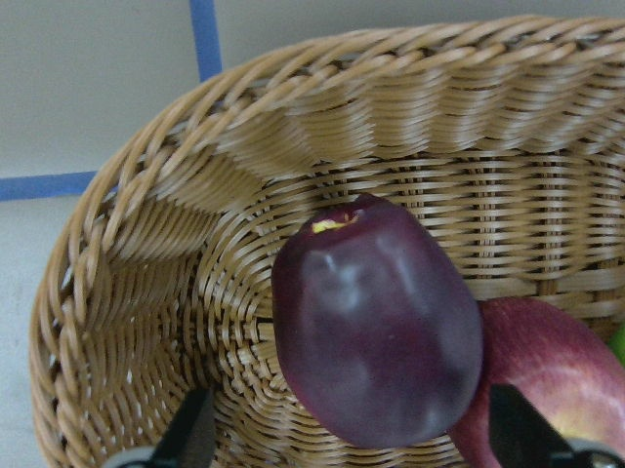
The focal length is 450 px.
How far do I need to slide sideways to line up with the apple at column 543, row 351? Roughly 7.5 centimetres right.
What is the projected distance from the fingertips to the apple at column 543, row 351 along the approach direction? Something like 1.4 centimetres.
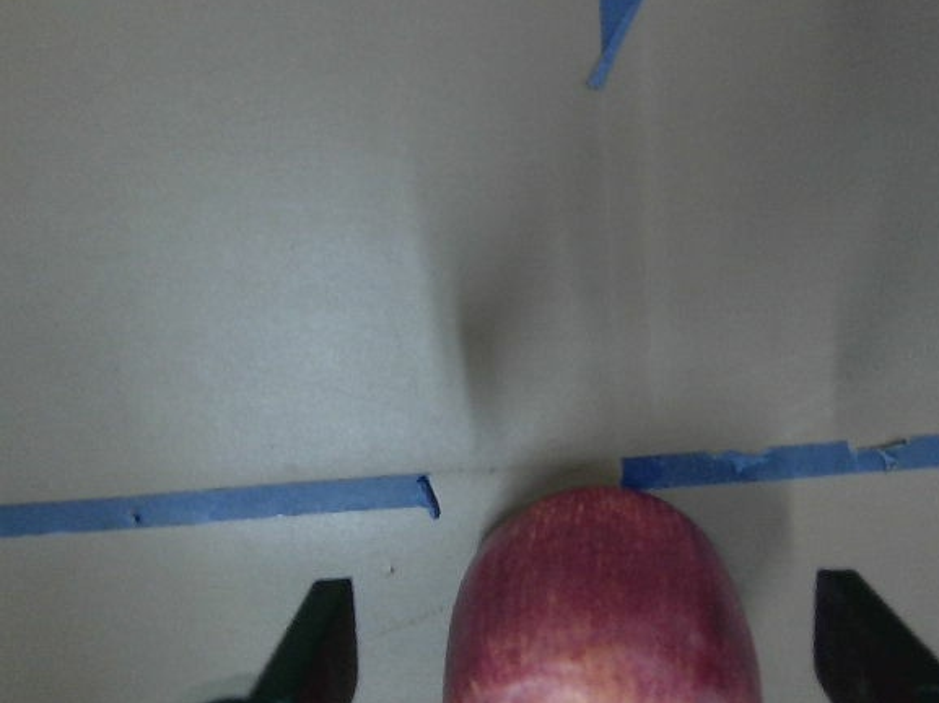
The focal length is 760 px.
How far do I need to slide sideways to line up with the apple? Roughly 0.3 centimetres right.
